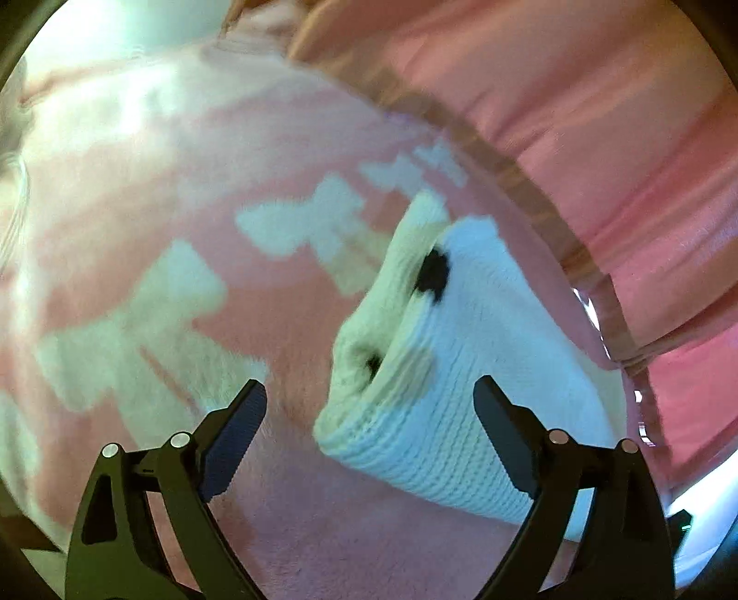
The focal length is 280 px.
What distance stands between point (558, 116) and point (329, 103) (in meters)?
0.335

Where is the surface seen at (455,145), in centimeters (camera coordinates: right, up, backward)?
(14.1, 24.8, -39.1)

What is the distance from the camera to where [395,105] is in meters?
0.355

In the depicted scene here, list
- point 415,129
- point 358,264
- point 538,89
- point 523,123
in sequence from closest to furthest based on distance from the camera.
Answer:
point 358,264 < point 538,89 < point 523,123 < point 415,129

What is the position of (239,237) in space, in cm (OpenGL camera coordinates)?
(-7.8, 3.9, -15.9)

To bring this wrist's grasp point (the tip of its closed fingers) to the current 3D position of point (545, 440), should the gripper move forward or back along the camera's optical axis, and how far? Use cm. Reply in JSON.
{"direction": "back", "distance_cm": 6.6}

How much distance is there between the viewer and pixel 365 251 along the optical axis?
8.08 inches

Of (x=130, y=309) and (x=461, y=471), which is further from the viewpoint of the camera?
(x=461, y=471)

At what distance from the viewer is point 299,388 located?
137 mm

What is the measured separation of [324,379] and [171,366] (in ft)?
0.261

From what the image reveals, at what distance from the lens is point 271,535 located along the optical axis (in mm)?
93

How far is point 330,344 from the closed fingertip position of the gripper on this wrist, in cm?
3.5

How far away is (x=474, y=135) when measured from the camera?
1.195 ft

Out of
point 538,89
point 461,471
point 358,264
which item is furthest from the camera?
point 538,89

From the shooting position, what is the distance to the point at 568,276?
45.3cm

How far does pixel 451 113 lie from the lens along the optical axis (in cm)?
34.8

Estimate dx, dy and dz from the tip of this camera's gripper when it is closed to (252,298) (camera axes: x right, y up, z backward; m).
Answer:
(-0.062, 0.036, -0.016)

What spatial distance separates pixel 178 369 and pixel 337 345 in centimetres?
8.5

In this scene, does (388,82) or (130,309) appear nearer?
(130,309)

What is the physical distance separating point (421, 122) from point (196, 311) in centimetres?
41.4

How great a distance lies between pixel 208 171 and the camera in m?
0.168

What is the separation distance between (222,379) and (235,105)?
0.873 feet

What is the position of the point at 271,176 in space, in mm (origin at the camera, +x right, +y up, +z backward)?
(-74, 97, -196)

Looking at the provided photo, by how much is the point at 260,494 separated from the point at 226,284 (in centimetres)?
10.9

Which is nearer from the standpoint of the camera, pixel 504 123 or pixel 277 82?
pixel 277 82

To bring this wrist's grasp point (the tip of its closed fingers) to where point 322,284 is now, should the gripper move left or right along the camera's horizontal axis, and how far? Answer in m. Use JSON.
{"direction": "left", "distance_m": 0.027}

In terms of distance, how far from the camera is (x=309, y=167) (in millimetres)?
223
